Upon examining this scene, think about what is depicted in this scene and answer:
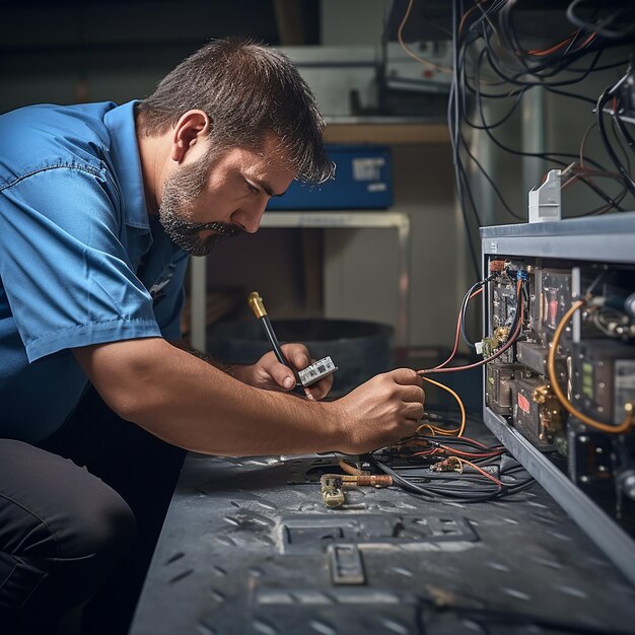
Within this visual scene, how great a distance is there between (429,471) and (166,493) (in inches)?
23.6

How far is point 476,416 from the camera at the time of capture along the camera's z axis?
1372 millimetres

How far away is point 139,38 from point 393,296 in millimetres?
1662

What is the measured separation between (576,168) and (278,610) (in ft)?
2.64

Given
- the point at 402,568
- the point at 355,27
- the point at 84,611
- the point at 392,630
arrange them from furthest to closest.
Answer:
the point at 355,27 > the point at 84,611 > the point at 402,568 > the point at 392,630

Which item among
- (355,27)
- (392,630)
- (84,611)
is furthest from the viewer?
(355,27)

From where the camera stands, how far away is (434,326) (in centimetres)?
315

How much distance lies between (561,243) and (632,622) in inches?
15.7

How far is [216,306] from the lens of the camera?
2.92 metres

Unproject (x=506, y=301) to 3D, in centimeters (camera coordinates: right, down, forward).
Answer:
(29, -2, 111)

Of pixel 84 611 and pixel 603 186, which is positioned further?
pixel 603 186

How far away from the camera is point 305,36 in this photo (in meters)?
3.33

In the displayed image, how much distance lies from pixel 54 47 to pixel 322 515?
10.3ft

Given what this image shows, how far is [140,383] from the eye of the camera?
91 centimetres

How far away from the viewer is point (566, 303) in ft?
2.82

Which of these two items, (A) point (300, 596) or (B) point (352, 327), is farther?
(B) point (352, 327)

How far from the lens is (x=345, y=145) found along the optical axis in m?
2.46

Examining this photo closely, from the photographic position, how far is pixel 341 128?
242 centimetres

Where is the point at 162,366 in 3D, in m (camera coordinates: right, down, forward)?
(-0.19, 0.06, 0.91)

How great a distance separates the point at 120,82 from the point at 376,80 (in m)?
1.54

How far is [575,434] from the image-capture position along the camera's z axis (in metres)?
0.79

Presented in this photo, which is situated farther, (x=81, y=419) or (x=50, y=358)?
(x=81, y=419)

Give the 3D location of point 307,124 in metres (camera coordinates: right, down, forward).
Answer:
(-0.02, -0.33, 1.25)
